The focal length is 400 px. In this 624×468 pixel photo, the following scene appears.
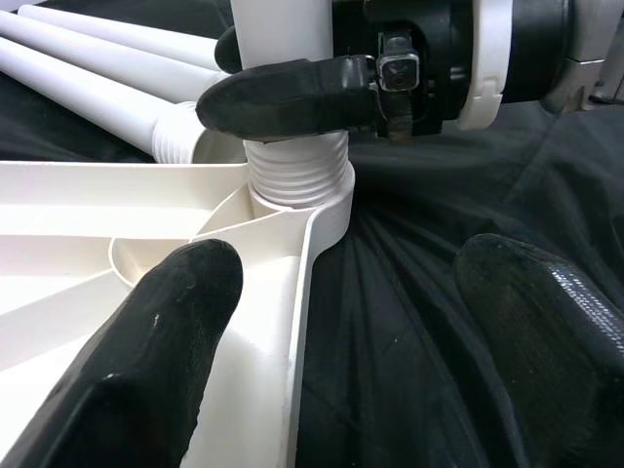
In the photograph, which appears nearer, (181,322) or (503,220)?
(181,322)

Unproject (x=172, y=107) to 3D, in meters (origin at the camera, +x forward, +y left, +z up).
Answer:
(0.235, 0.085, 0.073)

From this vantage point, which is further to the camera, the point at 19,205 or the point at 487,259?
the point at 19,205

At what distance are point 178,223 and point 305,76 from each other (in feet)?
0.371

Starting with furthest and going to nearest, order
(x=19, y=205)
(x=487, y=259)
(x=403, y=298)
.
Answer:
(x=19, y=205) > (x=403, y=298) > (x=487, y=259)

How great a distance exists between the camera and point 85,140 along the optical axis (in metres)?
0.265

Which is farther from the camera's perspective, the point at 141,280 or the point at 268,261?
the point at 268,261

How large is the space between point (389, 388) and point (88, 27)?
0.383m

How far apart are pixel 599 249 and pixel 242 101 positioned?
18.7cm

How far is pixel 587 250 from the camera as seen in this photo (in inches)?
7.75

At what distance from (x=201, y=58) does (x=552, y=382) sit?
0.969ft

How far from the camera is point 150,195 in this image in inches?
8.30

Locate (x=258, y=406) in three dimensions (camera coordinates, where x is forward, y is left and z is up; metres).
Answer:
(0.136, 0.019, -0.060)

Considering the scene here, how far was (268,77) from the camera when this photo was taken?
0.130 m

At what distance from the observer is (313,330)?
16.2 centimetres

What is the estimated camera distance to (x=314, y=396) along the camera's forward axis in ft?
0.470

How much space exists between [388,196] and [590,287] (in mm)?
153

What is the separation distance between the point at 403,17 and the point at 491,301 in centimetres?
8.7

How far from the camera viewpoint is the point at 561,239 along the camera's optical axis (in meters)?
0.195

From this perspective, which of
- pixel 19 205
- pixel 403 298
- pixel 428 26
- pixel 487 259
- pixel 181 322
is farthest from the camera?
pixel 19 205

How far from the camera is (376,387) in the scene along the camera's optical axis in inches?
5.69

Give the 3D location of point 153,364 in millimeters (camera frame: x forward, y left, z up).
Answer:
(58, 24, -19)

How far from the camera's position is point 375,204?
0.212 meters
